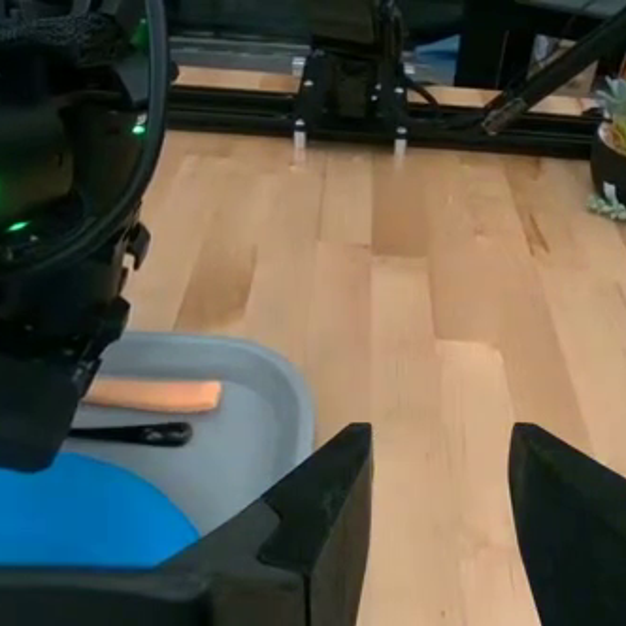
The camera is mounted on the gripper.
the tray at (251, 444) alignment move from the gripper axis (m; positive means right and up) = -0.092, -0.129
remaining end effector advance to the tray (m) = 0.234
